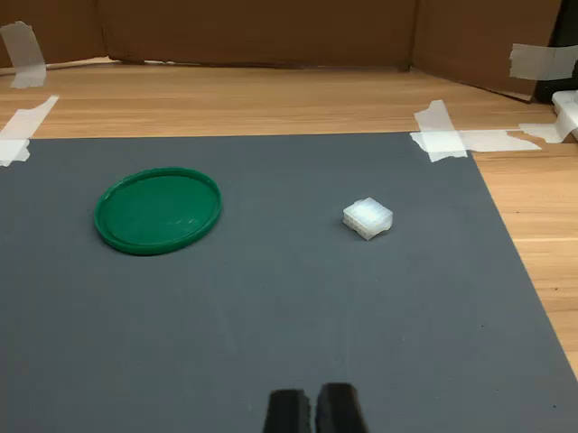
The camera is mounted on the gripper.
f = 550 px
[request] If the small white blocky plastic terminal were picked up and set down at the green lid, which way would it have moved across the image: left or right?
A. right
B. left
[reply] B
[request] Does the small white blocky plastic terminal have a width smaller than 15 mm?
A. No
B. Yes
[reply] A
